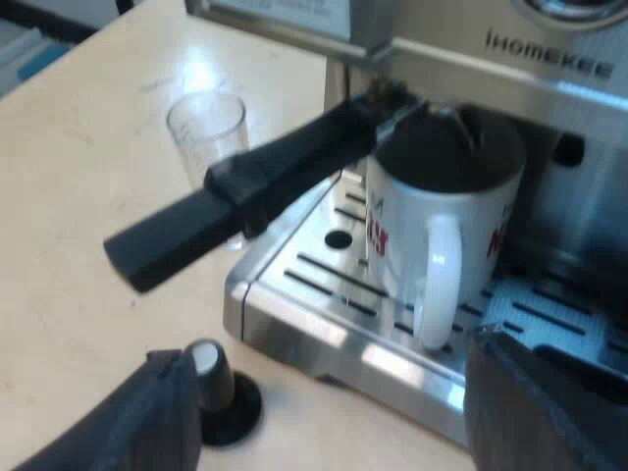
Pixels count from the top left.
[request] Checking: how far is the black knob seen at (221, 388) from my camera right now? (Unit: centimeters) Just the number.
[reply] 34.2
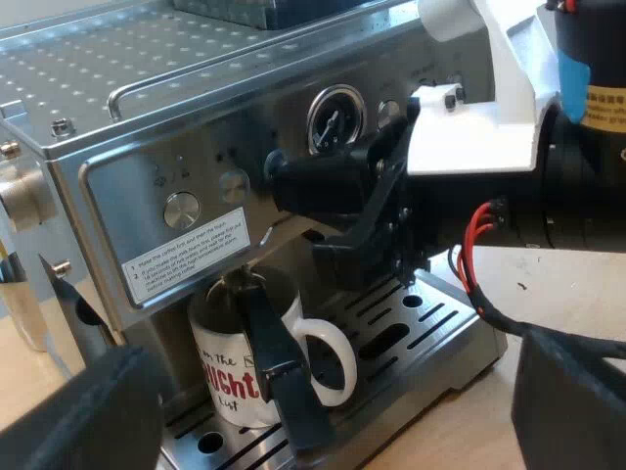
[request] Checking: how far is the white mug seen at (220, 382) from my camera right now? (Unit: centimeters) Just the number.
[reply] 42.4
